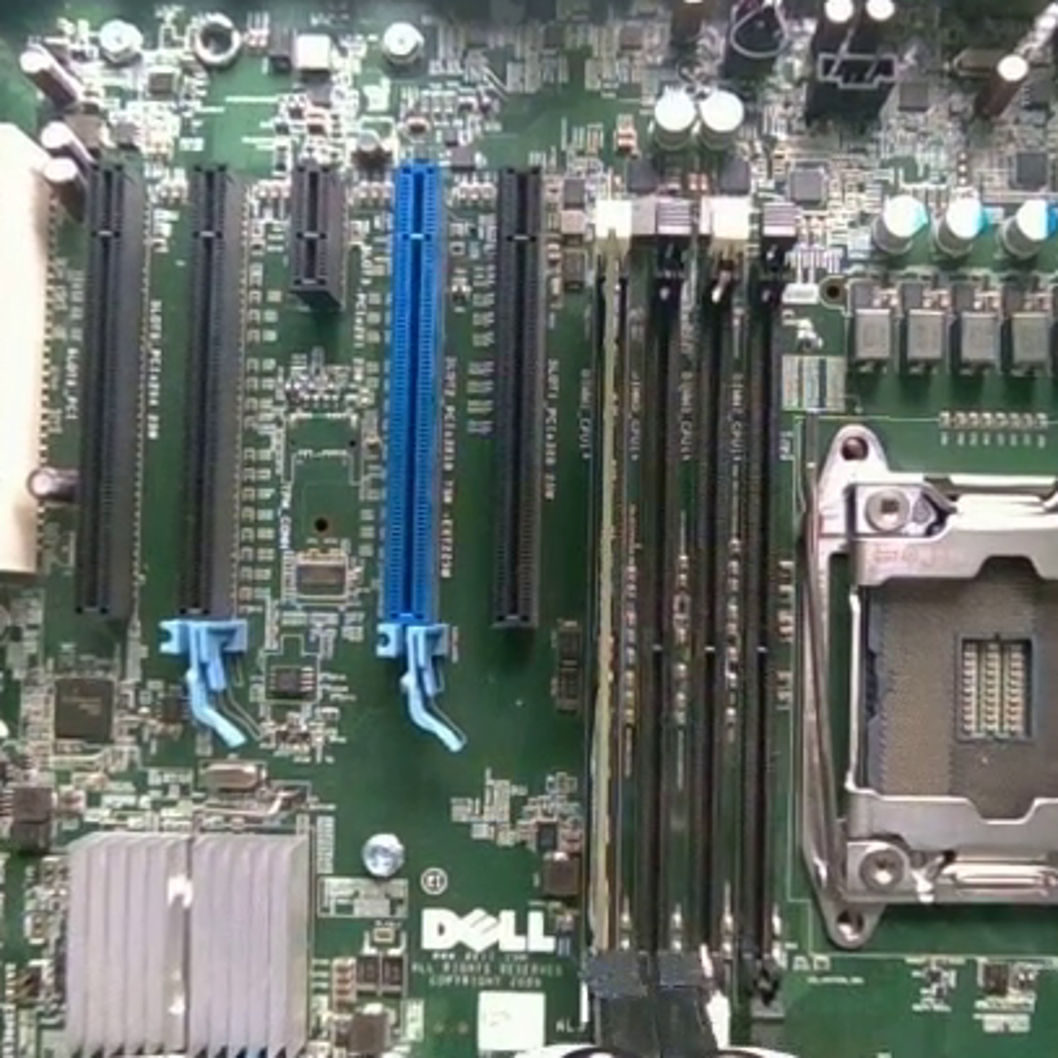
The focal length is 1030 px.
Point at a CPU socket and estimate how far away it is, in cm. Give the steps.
Position in the image: (989, 661)
Opposite edges: (995, 903), (1003, 477)
Apparent size = √((1003 - 995)² + (903 - 477)²) = 426 px
Real size ≈ 8.4 cm
Depth = focal length × real size / apparent size = 1030 × 8.4 / 426 = 20.3 cm
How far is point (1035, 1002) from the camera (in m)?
0.203
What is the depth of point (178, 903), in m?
0.197
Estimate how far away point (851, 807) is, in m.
0.200
